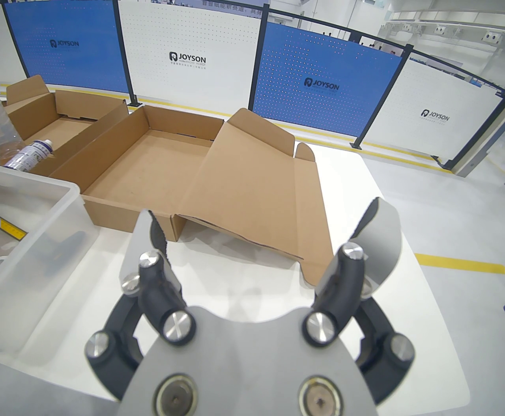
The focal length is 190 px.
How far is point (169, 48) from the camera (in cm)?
195.7
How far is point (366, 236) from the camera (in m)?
0.082
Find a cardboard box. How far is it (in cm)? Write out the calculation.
Location: (242, 184)
Opposite edges: (89, 144), (324, 209)
Apparent span = sqrt((324 - 89)^2 + (209 - 144)^2) = 244 px
Physical span: about 48.2 cm
Distance from the camera = focal length * physical span / apparent span = 190 * 48.2 / 244 = 37.5 cm
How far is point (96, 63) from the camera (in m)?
2.094
